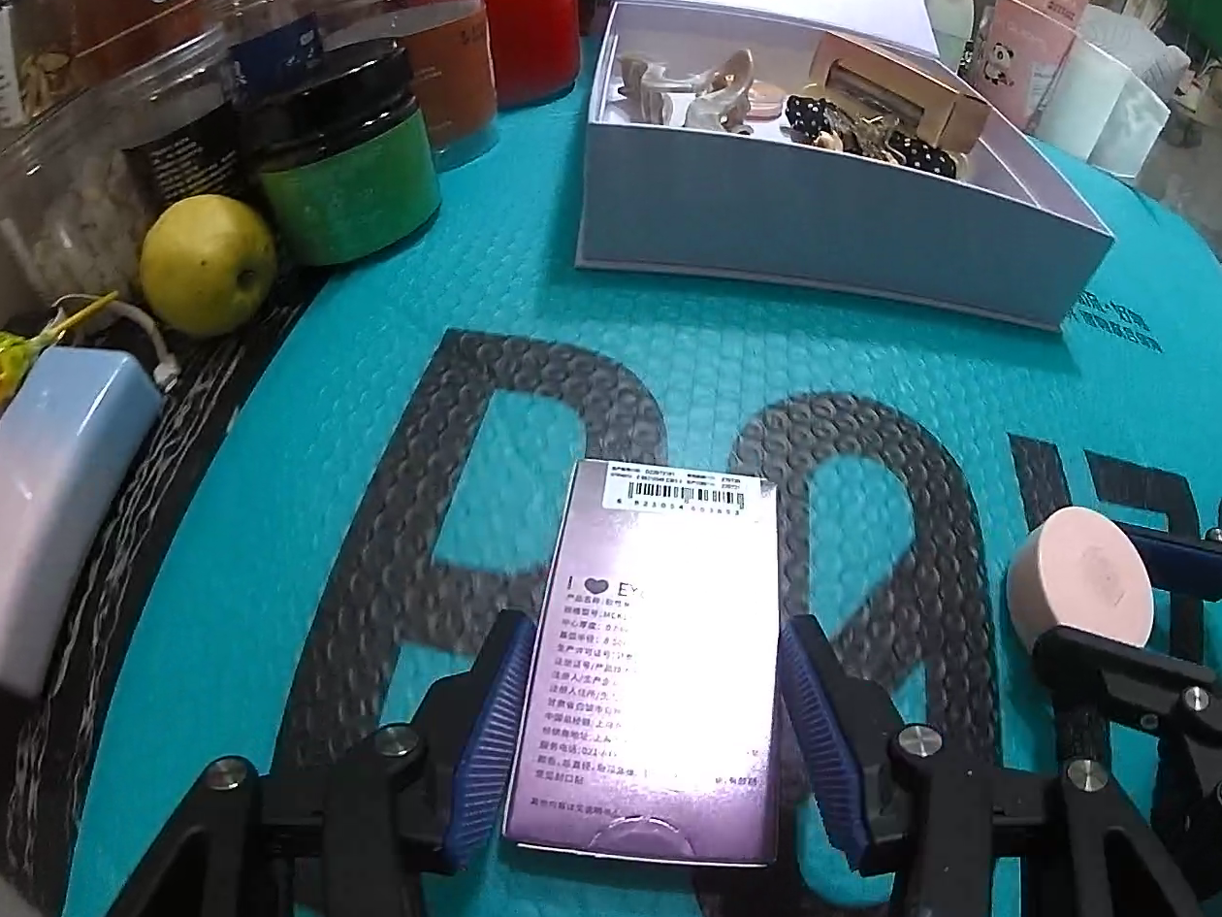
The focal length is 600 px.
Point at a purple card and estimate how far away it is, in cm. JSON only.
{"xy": [645, 740], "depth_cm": 10.4}
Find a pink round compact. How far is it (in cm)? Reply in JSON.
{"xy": [1077, 570], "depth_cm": 13.1}
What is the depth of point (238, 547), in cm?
13.7
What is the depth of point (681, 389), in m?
0.18
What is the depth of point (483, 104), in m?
0.24
